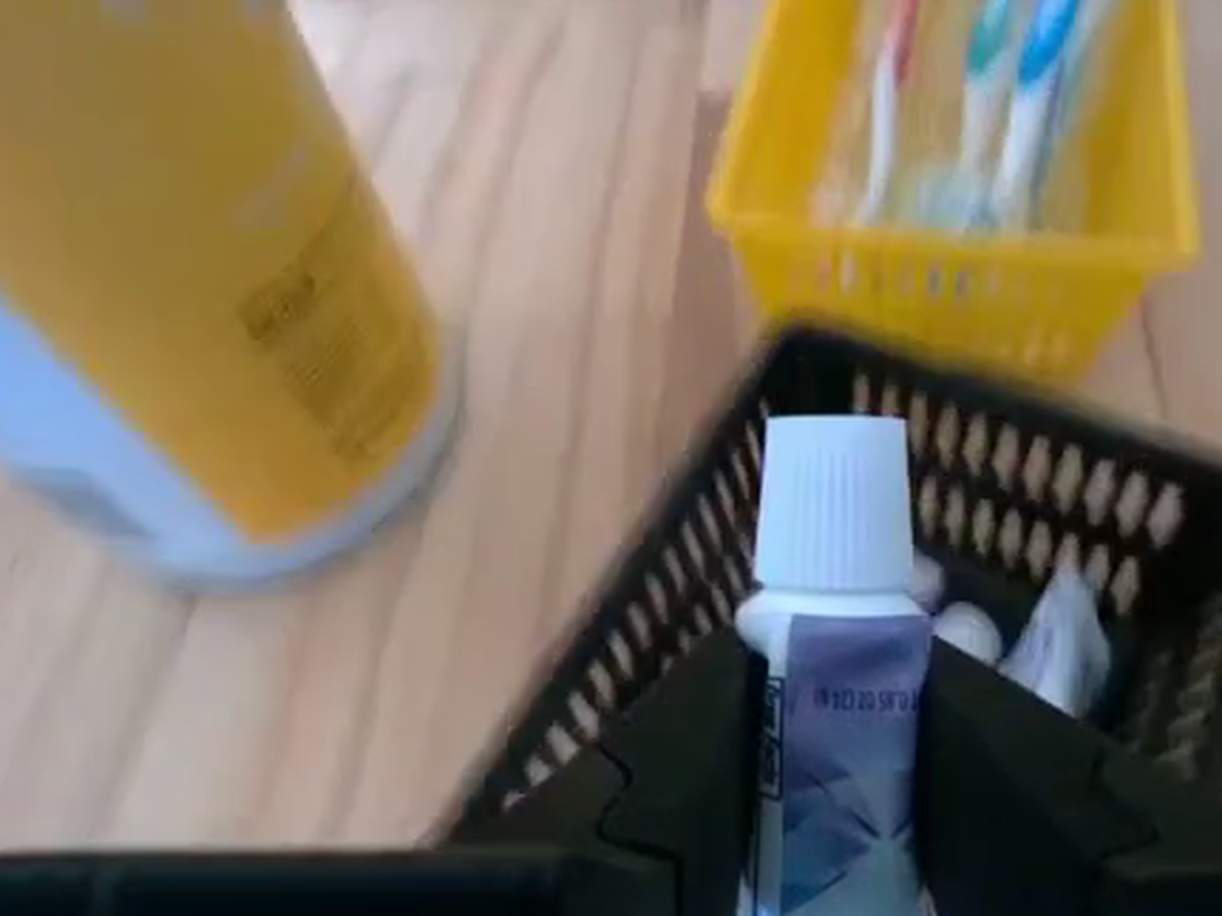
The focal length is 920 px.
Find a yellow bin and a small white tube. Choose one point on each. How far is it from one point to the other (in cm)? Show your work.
Yellow bin: pixel (965, 171), depth ≈ 25.4 cm
Small white tube: pixel (837, 707), depth ≈ 8.7 cm
Difference across the image ≈ 12.6 cm
Depth difference = 25.4 - 8.7 = 16.7 cm
Straight-line distance = √(difference across the image² + depth difference²) = √(12.6² + 16.7²) = 20.9 cm
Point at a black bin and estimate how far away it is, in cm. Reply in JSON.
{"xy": [1161, 613], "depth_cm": 19.3}
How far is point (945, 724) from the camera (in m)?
0.09
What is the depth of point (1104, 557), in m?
0.20
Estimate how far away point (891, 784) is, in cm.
8.8
